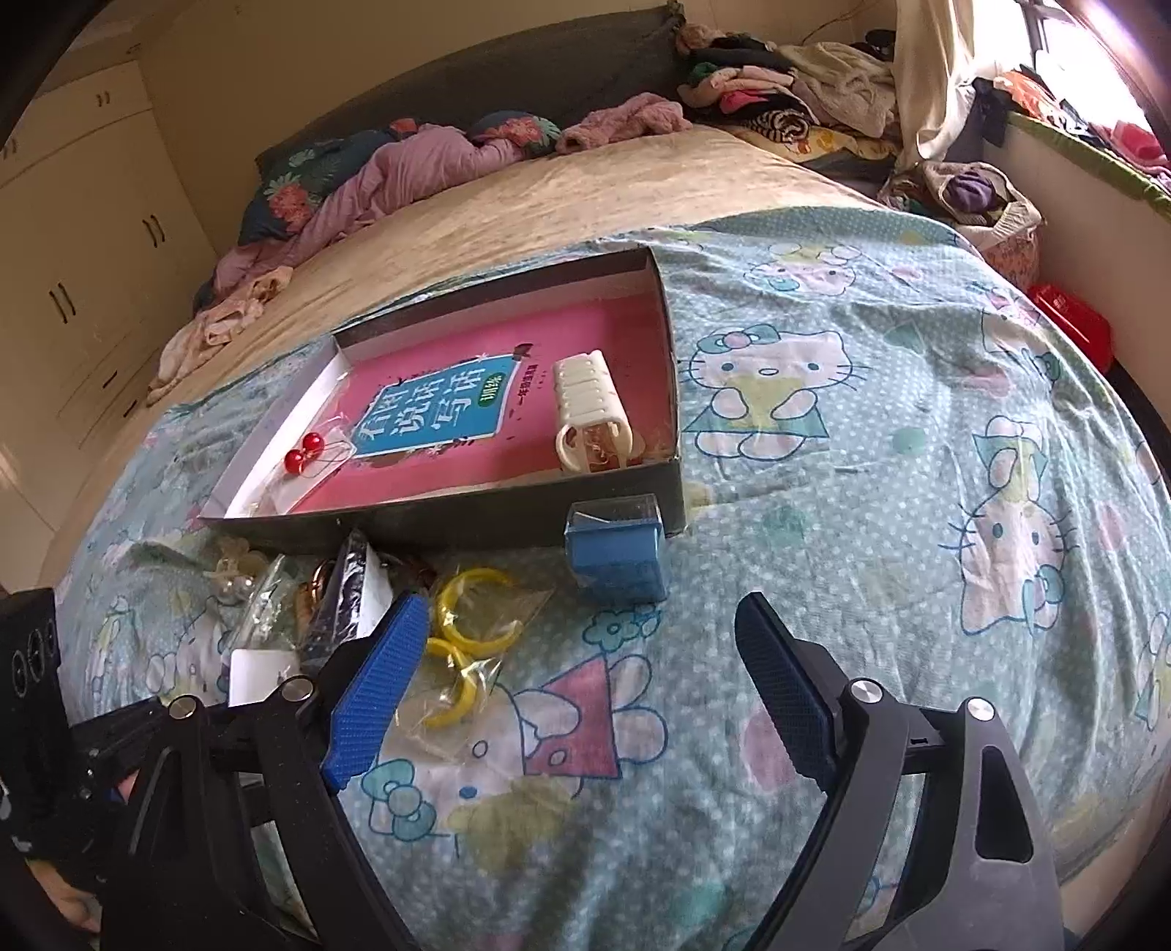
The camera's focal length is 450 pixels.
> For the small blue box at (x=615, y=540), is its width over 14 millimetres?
yes
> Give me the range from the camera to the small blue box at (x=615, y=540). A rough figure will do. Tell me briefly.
That's 145 millimetres.
